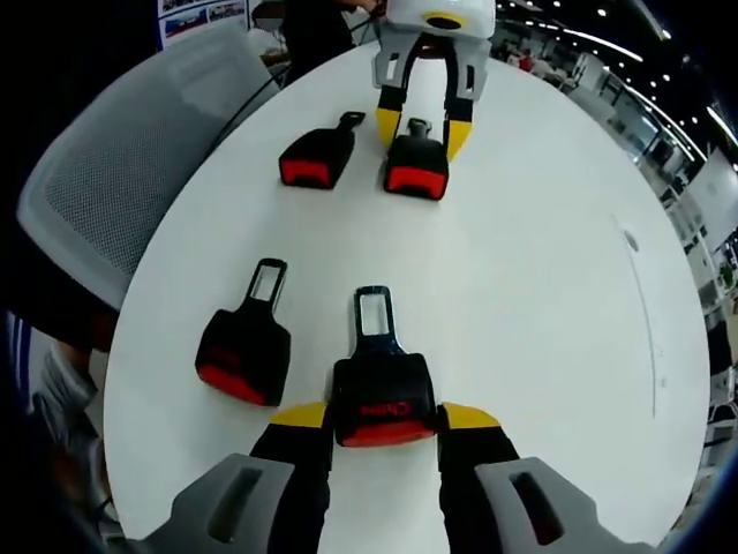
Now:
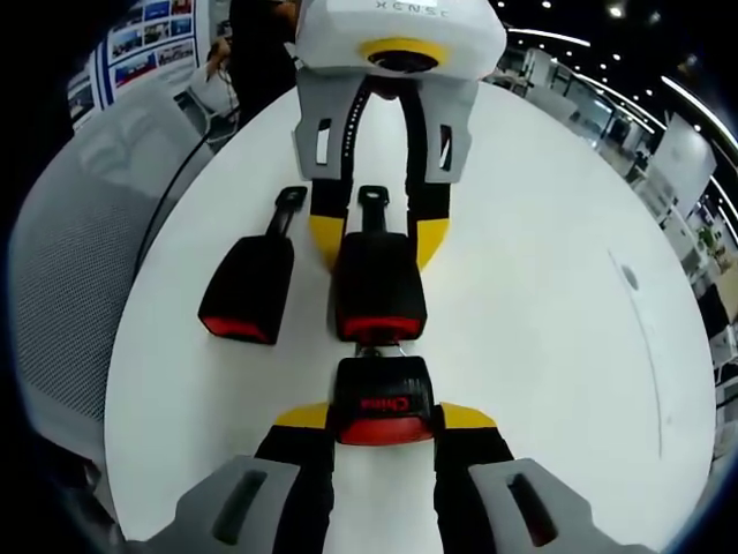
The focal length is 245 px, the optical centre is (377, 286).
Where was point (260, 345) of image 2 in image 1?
[320, 191]
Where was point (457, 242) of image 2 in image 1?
[478, 163]
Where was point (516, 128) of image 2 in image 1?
[550, 113]
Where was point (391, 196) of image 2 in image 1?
[431, 125]
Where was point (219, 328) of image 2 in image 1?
[293, 172]
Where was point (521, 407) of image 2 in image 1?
[521, 279]
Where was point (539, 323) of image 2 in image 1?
[539, 229]
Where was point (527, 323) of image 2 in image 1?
[529, 225]
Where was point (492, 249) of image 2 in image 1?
[507, 175]
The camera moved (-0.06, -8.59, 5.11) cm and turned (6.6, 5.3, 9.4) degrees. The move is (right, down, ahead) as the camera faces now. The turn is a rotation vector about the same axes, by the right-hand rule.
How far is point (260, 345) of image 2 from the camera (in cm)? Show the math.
Match in image 1: (320, 191)
Lens distortion: too large to triangulate
Depth by eye ≈ 14.6 cm
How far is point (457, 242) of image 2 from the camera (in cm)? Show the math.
Match in image 1: (478, 163)
Lens distortion: too large to triangulate
Depth by eye ≈ 20.5 cm
